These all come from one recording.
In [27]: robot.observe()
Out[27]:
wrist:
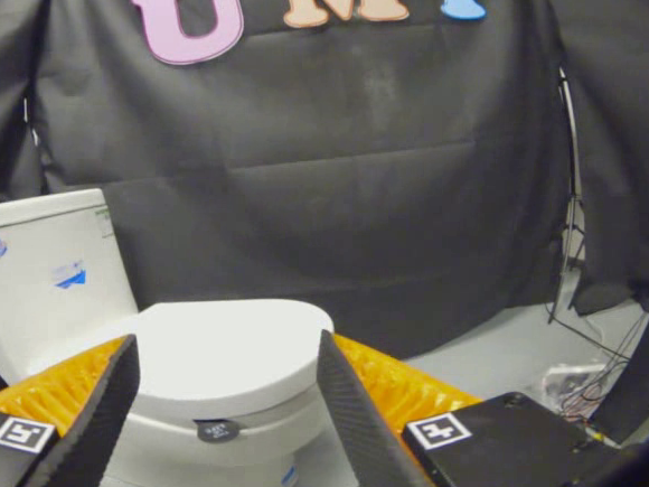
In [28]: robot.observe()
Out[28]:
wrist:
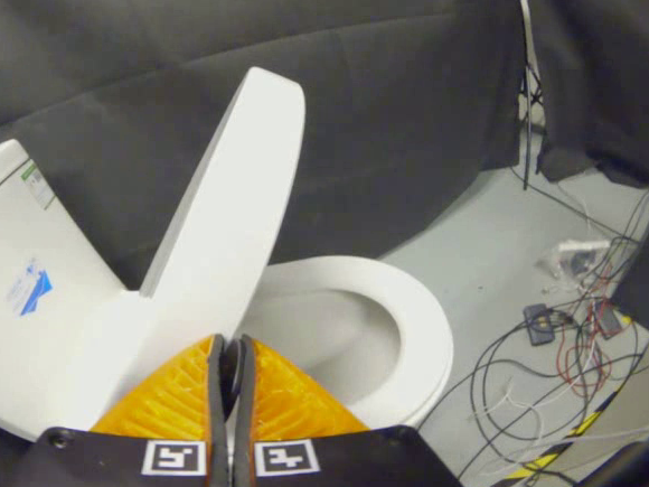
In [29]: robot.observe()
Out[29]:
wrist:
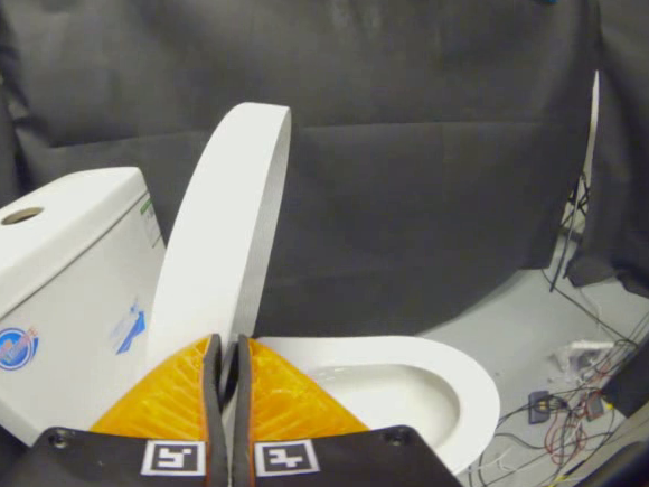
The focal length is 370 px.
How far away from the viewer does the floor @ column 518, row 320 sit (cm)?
97.3 cm
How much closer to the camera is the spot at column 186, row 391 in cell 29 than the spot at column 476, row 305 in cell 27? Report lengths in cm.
87.1 cm
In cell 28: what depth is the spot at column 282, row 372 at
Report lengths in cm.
11.5 cm
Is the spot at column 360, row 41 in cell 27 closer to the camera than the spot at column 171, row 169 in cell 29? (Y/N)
N
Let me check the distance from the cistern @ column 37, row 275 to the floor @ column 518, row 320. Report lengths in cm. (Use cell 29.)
113.3 cm
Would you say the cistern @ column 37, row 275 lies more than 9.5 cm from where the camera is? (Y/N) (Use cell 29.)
Y
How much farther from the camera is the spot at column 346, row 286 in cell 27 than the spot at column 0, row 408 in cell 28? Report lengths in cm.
69.1 cm
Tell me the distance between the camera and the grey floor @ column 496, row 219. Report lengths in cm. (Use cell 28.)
98.7 cm
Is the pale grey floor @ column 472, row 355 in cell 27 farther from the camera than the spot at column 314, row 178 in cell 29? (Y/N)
Y
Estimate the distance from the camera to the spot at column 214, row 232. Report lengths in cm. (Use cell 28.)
13.0 cm
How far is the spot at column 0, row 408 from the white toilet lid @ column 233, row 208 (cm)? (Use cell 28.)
34.0 cm
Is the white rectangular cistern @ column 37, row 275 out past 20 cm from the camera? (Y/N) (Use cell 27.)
Y
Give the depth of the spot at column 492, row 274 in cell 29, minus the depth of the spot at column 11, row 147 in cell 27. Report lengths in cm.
36.0 cm
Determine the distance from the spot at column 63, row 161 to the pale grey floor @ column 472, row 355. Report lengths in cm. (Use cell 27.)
124.2 cm
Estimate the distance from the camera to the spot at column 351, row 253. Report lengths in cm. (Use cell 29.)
77.8 cm
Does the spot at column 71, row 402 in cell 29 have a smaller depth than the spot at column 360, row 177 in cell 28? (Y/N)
Y
